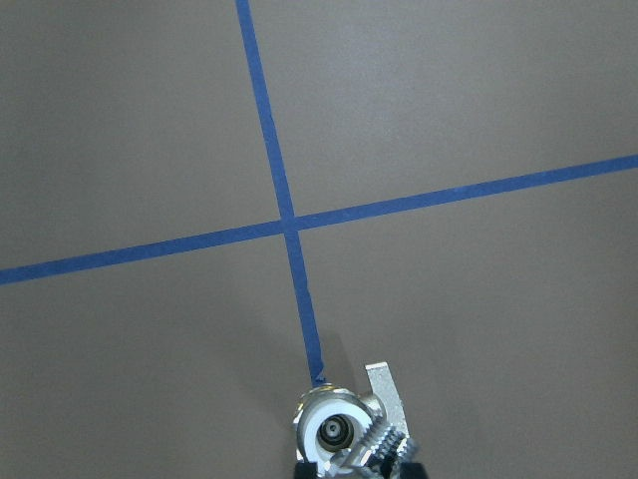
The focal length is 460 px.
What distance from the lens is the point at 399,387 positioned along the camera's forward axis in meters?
0.299

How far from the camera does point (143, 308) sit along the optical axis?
0.303 m

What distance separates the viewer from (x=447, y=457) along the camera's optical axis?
0.956 ft

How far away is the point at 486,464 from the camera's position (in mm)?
291

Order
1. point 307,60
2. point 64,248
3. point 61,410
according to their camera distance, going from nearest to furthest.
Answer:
point 61,410 < point 64,248 < point 307,60

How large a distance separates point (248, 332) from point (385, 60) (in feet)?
0.738

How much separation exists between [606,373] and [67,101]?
421 millimetres

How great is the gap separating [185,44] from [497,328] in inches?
11.99

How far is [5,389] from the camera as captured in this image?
0.947 ft

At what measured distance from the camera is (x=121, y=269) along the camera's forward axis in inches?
12.12

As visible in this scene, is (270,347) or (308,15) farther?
(308,15)

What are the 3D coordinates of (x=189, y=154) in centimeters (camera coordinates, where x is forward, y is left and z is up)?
(32.7, 9.2, 5.9)

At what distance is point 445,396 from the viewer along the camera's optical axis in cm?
29.9

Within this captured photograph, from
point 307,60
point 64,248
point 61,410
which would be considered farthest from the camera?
point 307,60

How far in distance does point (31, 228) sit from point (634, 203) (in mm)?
426

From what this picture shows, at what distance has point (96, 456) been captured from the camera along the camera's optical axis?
283 mm

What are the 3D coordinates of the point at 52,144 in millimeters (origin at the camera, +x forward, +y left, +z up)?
(325, 189, 66)

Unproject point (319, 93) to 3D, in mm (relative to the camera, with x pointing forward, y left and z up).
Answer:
(342, 0, 107)

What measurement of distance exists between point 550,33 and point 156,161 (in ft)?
1.046

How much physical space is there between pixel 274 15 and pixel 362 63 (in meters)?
0.078

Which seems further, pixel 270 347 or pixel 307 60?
pixel 307 60

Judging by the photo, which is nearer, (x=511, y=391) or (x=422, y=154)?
(x=511, y=391)

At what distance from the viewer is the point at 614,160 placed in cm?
34.0
